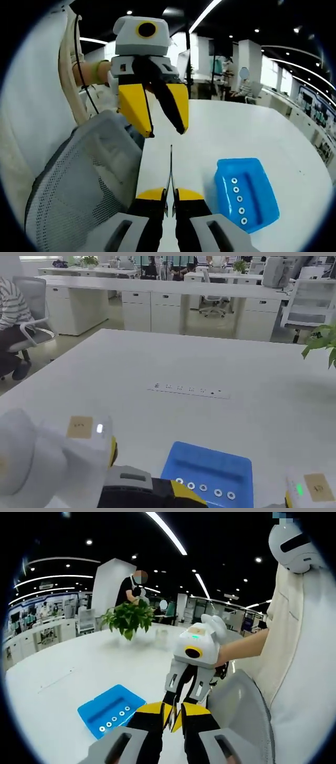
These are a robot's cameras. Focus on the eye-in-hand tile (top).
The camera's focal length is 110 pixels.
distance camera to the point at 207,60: 347.8 cm
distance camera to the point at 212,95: 217.8 cm
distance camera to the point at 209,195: 20.3 cm
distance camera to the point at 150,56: 12.9 cm
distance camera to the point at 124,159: 26.3 cm
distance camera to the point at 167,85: 9.8 cm
